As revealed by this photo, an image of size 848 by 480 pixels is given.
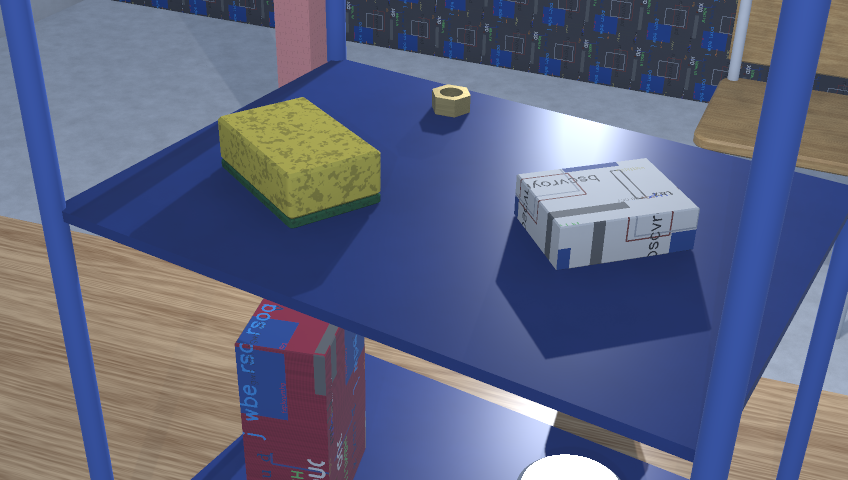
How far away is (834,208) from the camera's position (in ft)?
2.199

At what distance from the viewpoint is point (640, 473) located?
87.9 cm

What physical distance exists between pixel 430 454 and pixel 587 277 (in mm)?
346

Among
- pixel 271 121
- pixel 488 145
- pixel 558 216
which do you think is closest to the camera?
pixel 558 216

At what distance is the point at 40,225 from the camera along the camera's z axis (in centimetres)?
121.8

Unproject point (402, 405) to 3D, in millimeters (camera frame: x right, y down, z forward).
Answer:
(-19, 145, 947)

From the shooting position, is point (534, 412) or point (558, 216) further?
point (534, 412)

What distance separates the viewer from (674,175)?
705 mm

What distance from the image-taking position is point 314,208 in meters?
0.639

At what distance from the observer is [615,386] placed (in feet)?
1.690

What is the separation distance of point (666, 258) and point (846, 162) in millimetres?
1967

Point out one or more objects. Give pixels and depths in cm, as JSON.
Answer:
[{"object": "box", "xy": [300, 396], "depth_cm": 75.2}]

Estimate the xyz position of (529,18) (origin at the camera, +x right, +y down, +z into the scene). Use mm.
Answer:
(385, -809, 3939)

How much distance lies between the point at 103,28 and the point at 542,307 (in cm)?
412.9

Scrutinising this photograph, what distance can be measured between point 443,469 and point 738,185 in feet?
1.128

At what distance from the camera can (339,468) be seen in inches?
32.05

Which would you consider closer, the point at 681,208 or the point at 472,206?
the point at 681,208

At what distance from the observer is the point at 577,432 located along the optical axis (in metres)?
0.932
